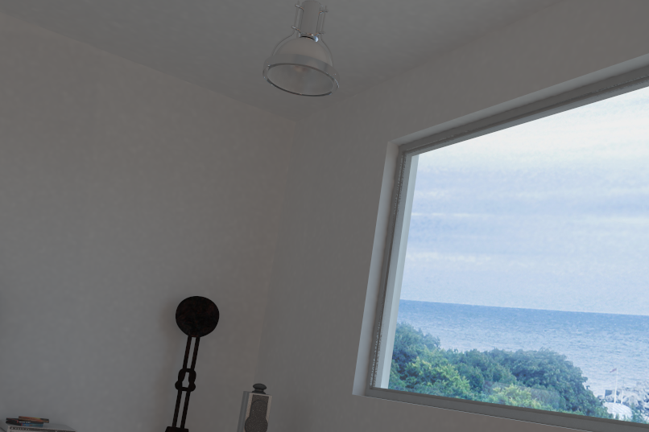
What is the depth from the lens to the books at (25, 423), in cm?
479.8
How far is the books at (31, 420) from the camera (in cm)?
482.9
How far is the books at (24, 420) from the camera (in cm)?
480.2
